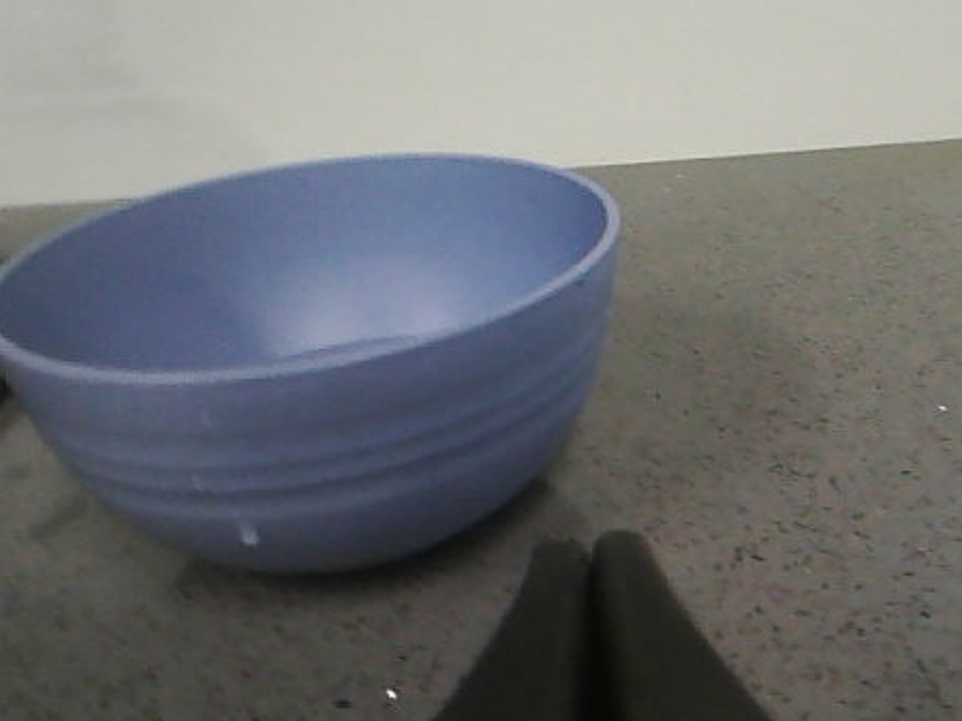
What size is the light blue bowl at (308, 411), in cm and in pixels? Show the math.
True span: about 12.1 cm
Edges: (26, 409), (604, 326)
Span in the image = sqrt((604 - 26)^2 + (409 - 326)^2) = 584 px
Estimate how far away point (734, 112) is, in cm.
56.5
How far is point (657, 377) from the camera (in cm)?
33.6
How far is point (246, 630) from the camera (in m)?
0.240
